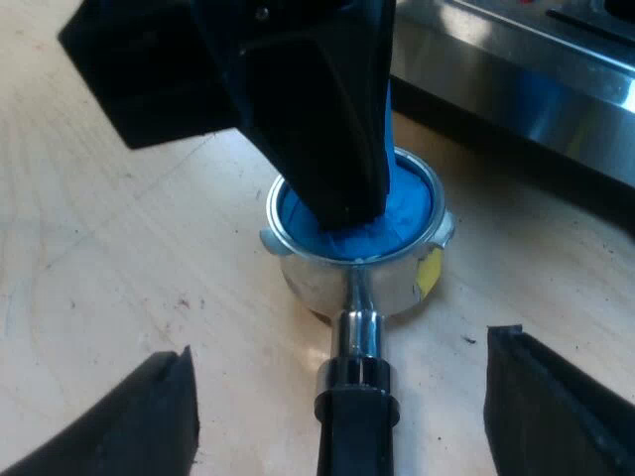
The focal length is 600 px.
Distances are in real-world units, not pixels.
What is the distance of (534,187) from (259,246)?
4.65 inches

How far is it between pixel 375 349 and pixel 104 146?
0.168 metres

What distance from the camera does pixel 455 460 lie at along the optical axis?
19.0 cm

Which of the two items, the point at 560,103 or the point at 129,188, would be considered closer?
the point at 560,103

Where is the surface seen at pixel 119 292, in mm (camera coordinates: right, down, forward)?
(-79, 16, 231)

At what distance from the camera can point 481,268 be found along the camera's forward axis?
9.18 inches

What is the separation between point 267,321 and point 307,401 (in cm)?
3.4

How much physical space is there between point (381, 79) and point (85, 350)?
0.469 feet

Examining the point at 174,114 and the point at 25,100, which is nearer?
the point at 174,114

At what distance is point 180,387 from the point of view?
0.342 ft

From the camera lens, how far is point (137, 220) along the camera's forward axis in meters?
0.253

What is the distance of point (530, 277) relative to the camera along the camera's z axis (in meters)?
0.230

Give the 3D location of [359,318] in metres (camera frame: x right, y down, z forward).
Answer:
(0.011, 0.023, 0.196)

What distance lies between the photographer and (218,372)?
210mm

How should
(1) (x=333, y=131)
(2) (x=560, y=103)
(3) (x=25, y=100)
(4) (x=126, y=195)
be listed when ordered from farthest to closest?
1. (3) (x=25, y=100)
2. (4) (x=126, y=195)
3. (2) (x=560, y=103)
4. (1) (x=333, y=131)

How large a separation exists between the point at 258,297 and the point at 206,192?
6.0 cm

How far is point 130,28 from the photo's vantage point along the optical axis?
0.100 m

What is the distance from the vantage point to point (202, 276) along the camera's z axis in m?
0.235

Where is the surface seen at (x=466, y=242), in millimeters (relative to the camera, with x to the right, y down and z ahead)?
(56, -3, 241)

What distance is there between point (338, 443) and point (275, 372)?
4.7 cm

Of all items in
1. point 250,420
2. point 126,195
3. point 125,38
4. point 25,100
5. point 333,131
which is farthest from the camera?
point 25,100

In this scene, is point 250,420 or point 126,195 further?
point 126,195

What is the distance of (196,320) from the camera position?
0.731ft
